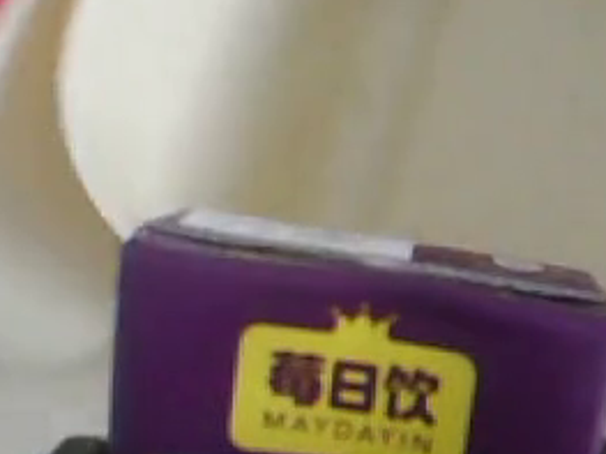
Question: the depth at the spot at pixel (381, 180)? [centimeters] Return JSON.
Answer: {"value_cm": 37.0}

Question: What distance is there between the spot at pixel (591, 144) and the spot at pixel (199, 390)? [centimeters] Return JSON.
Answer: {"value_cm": 27.8}

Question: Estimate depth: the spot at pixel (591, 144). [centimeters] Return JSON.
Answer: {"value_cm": 35.7}

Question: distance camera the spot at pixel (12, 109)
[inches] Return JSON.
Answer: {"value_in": 10.3}

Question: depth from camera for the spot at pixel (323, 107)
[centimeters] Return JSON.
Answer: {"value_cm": 38.2}

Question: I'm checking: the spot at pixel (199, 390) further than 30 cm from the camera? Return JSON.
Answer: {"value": false}

